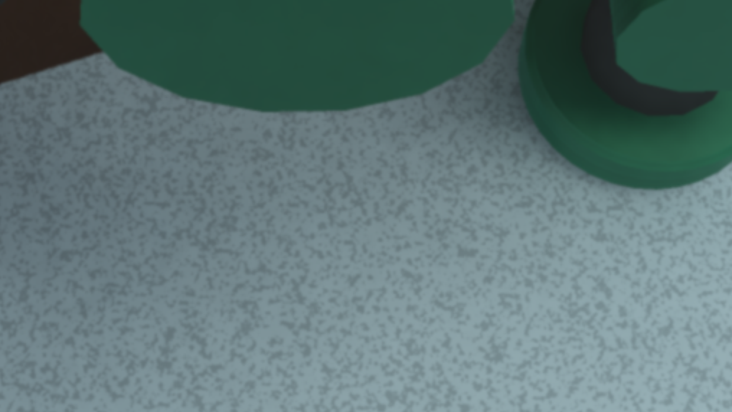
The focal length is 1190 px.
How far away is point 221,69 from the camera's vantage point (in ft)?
1.07

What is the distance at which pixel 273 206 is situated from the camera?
0.65 meters

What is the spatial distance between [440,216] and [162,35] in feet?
1.18

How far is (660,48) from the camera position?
0.53 meters

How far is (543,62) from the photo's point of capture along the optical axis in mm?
647

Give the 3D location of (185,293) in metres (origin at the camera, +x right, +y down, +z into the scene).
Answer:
(-0.097, 0.047, 0.634)

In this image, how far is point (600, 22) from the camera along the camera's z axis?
0.61 m

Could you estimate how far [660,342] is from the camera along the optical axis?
630 millimetres

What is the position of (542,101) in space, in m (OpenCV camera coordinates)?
(0.095, -0.056, 0.643)

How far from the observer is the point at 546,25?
2.149 ft

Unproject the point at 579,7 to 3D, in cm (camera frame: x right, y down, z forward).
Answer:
(11.8, -10.9, 65.9)

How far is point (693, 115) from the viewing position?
2.092ft

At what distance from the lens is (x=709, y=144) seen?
632 millimetres
